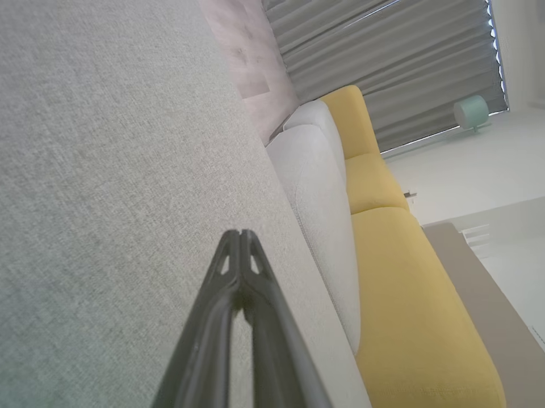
- Please determine how far apart the point at <378, 140> and the point at <398, 272> are. Measure in m. A rough figure will do. Digits only.
= 2.8
- Please determine how far apart the point at <334, 48> and the point at <351, 167> are. Measure in m. A rough figure will do. Digits only.
= 1.6
- Please determine how far apart the point at <445, 152> and the point at <478, 74> are. Measure in m. A rough figure will do. Digits only.
= 1.0
